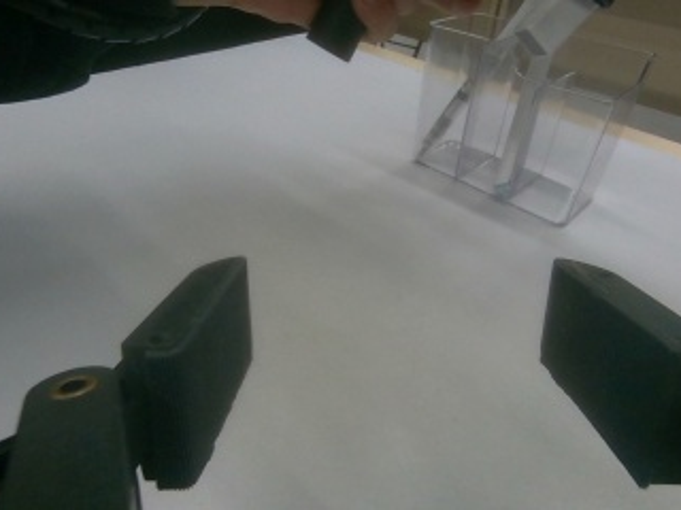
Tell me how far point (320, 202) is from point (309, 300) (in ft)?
0.309

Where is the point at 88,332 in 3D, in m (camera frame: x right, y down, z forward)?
(-0.118, 0.036, 0.219)

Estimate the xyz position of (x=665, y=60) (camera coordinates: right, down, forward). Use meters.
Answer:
(1.003, -0.602, 1.387)

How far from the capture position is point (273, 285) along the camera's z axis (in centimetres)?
24.8

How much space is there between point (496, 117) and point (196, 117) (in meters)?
0.257

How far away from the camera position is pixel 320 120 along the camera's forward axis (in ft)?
1.378

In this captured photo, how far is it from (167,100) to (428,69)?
0.826 feet

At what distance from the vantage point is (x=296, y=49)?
0.582 meters

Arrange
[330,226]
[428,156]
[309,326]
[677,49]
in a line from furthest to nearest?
1. [677,49]
2. [428,156]
3. [330,226]
4. [309,326]

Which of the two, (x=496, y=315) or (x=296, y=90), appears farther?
(x=296, y=90)

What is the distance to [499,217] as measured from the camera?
309 millimetres

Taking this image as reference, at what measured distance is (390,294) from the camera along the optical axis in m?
0.247

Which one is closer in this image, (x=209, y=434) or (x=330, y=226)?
(x=209, y=434)

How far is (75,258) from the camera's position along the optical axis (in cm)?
26.1

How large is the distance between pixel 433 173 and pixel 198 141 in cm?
18.8

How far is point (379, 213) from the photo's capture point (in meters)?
0.306

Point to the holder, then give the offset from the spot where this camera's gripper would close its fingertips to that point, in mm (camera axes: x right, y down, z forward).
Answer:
(543, 137), offset (113, -79, 168)

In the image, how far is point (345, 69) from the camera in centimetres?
53.6
